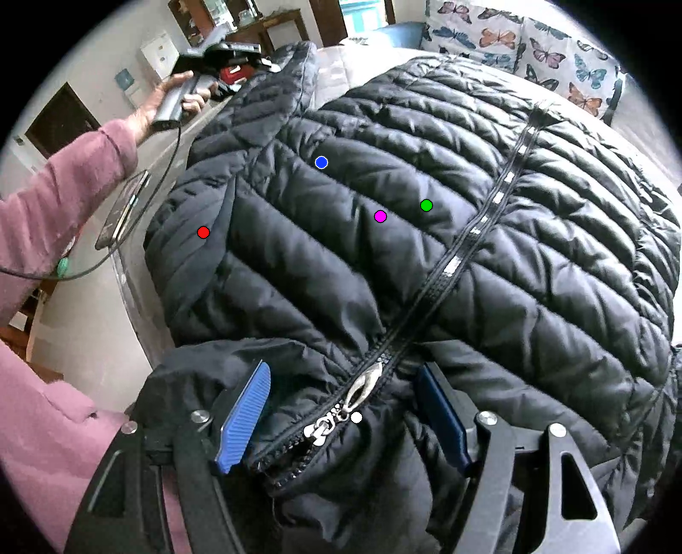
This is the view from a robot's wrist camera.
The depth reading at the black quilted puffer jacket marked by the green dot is 144 mm.
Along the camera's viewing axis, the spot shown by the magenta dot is 146 mm out.
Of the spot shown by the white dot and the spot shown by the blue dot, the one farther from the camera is the spot shown by the blue dot.
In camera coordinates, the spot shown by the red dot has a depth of 157 mm.
